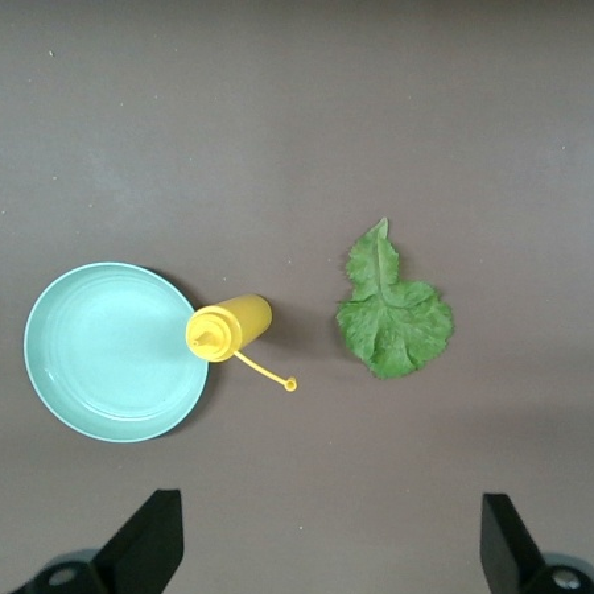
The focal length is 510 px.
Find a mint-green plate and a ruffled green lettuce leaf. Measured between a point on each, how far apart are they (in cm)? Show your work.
Mint-green plate: pixel (118, 349), depth ~ 56.4 cm
Ruffled green lettuce leaf: pixel (394, 310), depth ~ 55.4 cm
Offset in the image plane ~ 30.8 cm
Depth offset = 56.4 - 55.4 = 1.0 cm
Total distance = sqrt(offset in the image plane**2 + depth offset**2) = sqrt(30.8**2 + 1.0**2) = 30.8 cm
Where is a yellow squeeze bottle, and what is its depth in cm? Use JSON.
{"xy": [229, 329], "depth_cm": 41.7}
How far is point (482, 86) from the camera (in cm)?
53.0
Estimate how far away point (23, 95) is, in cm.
53.3
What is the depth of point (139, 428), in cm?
56.5
